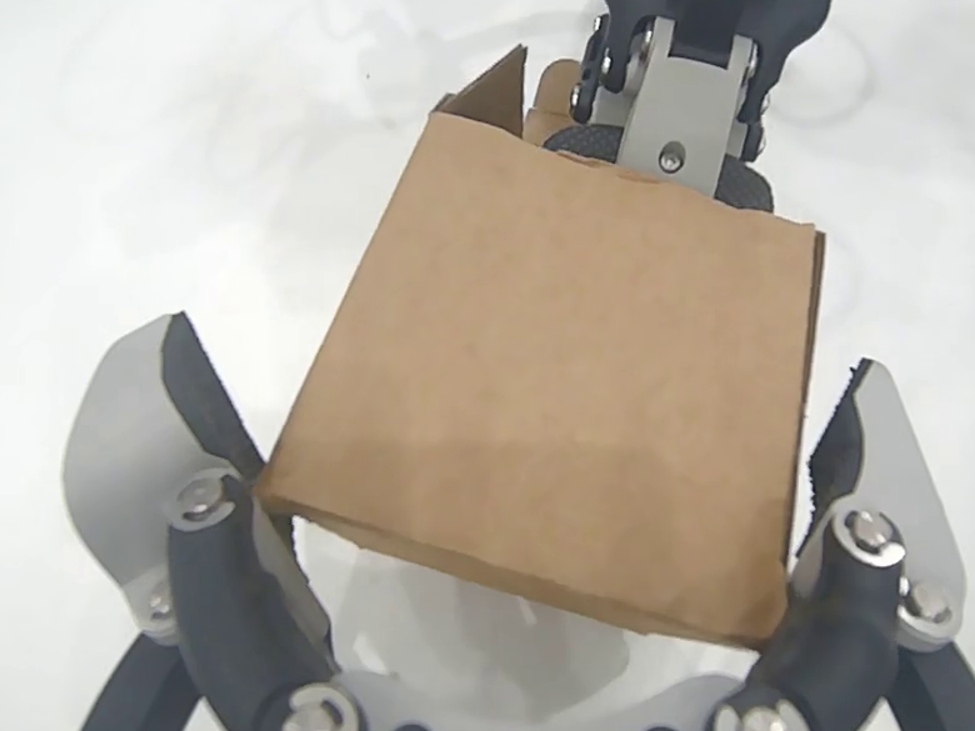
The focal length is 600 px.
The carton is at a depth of 10.6 cm.
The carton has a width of 8.3 cm.
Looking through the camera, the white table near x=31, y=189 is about 19.6 cm away.
